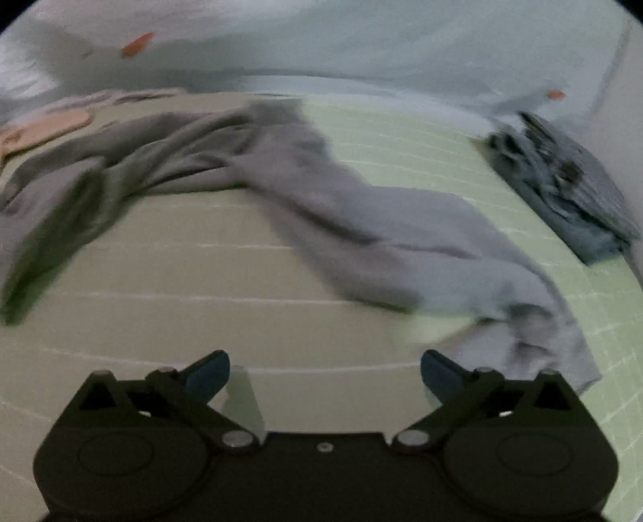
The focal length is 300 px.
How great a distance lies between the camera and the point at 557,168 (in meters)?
0.349

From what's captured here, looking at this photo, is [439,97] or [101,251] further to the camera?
[439,97]

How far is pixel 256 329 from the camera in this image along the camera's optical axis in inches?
6.69

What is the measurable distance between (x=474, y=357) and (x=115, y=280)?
9.94 inches

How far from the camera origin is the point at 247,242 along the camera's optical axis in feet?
0.692

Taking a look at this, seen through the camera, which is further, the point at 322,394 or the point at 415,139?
the point at 415,139

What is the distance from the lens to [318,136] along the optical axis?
27.3cm

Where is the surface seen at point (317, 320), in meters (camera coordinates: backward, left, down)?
(-0.182, 0.007, 0.026)

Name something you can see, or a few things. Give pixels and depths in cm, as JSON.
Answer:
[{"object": "pale blue quilt", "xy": [362, 44], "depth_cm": 37.6}]

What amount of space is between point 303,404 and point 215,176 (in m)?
0.200

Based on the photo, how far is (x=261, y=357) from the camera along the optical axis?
0.524 ft

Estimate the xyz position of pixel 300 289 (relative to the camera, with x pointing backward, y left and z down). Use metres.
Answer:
(-0.194, 0.018, 0.008)

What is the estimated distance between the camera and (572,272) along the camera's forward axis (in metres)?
0.278

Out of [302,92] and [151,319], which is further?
[302,92]

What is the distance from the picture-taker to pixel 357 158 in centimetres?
32.0

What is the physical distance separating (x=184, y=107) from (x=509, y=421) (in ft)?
1.594

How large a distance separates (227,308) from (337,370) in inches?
2.96

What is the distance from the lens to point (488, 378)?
80 mm
